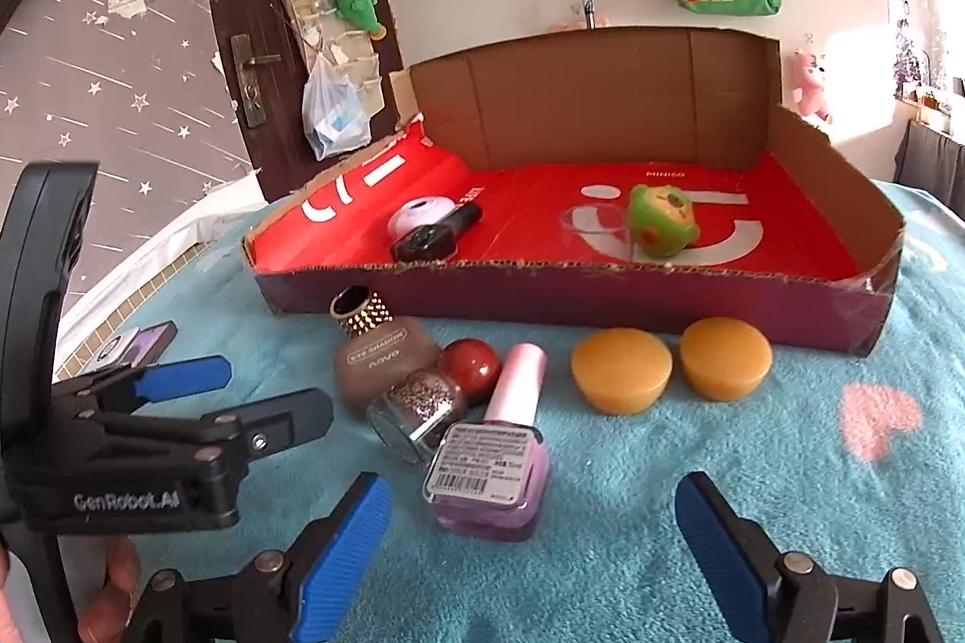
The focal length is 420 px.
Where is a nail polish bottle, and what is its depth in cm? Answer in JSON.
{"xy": [485, 480], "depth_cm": 12.1}
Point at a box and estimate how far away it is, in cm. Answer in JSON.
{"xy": [663, 100], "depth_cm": 31.0}
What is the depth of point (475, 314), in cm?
20.7
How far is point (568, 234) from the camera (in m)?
0.263
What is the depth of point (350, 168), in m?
0.308
